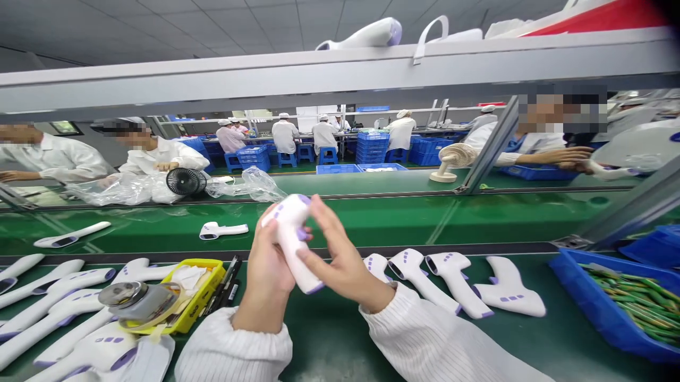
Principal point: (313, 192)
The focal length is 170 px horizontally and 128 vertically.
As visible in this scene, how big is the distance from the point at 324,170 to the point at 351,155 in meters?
3.023

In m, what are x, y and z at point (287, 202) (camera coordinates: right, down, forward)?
(-0.034, 0.018, 0.215)

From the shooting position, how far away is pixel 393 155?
3783 mm

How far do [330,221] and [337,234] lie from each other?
0.83 inches

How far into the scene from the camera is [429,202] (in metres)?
0.946

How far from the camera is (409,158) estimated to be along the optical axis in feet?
12.519

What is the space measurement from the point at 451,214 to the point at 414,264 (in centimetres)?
65.2

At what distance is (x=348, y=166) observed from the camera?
1833mm

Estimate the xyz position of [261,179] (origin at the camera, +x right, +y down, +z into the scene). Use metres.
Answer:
(-0.222, -0.067, 0.712)

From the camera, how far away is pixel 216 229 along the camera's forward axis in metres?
0.540

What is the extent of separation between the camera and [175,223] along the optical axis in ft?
4.997

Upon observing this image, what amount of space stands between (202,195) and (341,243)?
88.2cm

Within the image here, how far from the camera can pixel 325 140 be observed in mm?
3362

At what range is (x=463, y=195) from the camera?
734 mm

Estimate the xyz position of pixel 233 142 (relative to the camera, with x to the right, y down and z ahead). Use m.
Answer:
(-1.656, -1.340, 3.421)

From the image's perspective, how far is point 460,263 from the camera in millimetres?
361
